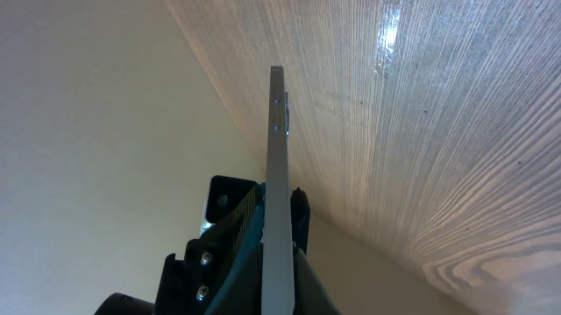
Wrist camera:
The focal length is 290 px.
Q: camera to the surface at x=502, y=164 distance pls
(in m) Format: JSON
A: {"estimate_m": 0.30}
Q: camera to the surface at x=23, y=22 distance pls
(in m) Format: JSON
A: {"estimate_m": 0.35}
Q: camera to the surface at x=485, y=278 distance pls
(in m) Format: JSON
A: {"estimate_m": 0.55}
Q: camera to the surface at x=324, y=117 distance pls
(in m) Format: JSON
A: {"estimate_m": 0.45}
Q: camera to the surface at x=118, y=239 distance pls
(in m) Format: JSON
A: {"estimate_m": 0.62}
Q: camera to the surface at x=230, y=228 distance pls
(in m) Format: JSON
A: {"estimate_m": 0.15}
